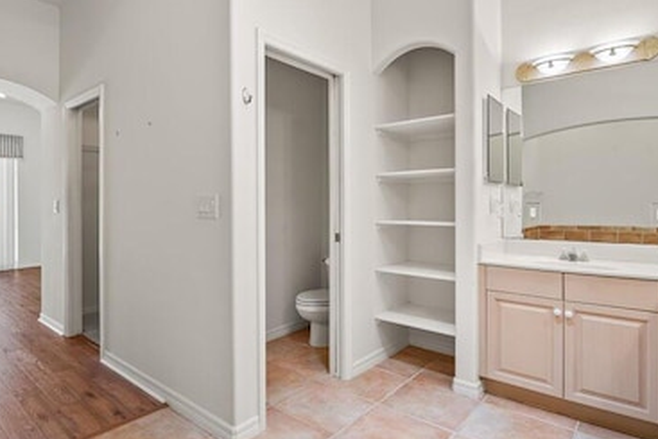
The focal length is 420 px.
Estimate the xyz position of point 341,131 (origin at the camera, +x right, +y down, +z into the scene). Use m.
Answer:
(0.05, -0.59, 2.78)

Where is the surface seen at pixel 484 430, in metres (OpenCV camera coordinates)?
(0.76, 1.08, 2.37)

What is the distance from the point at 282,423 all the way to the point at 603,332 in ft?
5.70

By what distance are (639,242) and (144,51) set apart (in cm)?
323

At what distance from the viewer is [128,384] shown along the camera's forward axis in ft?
8.56

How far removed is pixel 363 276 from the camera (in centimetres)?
298

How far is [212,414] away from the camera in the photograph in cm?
215

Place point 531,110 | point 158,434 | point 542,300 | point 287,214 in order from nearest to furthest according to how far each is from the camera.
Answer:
point 158,434
point 542,300
point 531,110
point 287,214

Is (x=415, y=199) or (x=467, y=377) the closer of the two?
(x=467, y=377)

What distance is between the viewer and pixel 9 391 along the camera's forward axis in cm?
238

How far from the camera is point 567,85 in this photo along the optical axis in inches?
117

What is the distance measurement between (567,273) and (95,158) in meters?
3.84

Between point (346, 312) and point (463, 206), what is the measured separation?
998 millimetres

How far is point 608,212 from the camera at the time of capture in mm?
2876

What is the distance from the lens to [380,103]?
10.3 feet

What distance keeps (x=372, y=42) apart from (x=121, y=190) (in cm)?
209

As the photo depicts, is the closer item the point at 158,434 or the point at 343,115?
the point at 158,434

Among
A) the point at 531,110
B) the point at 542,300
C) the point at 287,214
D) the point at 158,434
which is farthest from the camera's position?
the point at 287,214

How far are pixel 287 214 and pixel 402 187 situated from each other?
3.41ft

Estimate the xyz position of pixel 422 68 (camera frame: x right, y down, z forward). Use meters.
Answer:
(0.69, -1.19, 3.34)

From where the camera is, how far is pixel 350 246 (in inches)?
112

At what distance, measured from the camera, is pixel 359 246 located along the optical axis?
2.94 m

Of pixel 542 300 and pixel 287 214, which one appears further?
pixel 287 214
